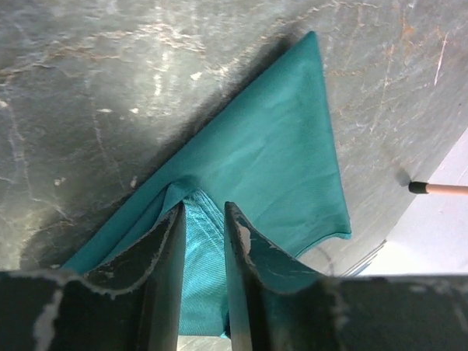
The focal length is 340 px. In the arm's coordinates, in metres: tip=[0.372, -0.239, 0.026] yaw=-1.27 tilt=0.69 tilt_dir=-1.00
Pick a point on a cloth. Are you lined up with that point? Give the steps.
Cloth: at (258, 161)
Spot straight below the gripper: (189, 194)
Error right in the image ≈ 0.048 m
Error up in the image ≈ -0.008 m (measured parallel to the ground, though from here the point appears above the landing spot)
Image right, in the arm's axes = (cos(yaw), sin(yaw)) = (cos(-1.27), sin(-1.27)) = (0.296, -0.955)
Image up, in the arm's axes = (-sin(yaw), cos(yaw)) = (0.955, 0.296)
Move = error right × image right + error up × image up = 0.048 × (0.296, -0.955) + (-0.008) × (0.955, 0.296) = (0.007, -0.048) m
Target = tip + move = (0.372, -0.239) + (0.007, -0.048) = (0.379, -0.287) m
Distance to move = √(0.007² + (-0.048)²) = 0.049 m
Lined up (within 0.02 m)? 0.049 ≥ 0.02, so no
